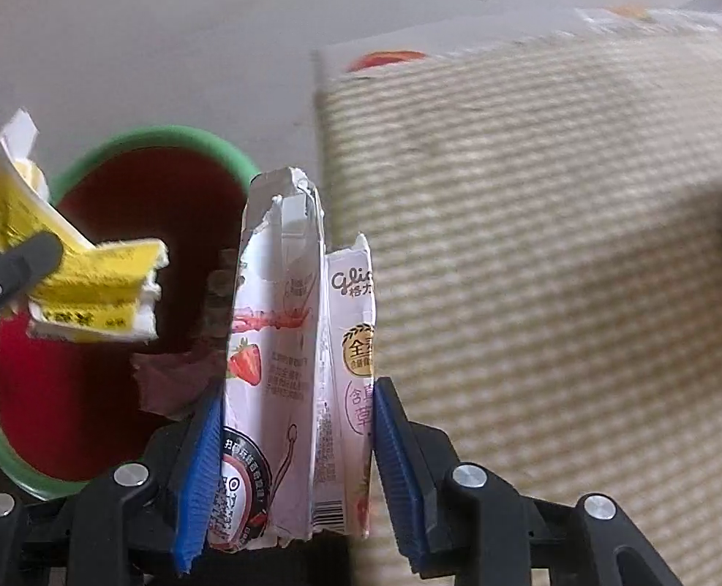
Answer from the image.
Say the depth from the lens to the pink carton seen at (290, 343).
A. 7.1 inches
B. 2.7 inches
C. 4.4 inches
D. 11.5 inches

C. 4.4 inches

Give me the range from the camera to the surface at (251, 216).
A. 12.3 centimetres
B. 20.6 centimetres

A. 12.3 centimetres

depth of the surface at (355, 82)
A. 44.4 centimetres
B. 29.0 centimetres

B. 29.0 centimetres

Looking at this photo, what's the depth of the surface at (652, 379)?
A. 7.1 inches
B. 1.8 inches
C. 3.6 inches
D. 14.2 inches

A. 7.1 inches

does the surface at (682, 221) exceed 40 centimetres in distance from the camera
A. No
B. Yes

A. No

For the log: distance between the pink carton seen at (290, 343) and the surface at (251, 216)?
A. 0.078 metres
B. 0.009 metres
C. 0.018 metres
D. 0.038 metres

D. 0.038 metres

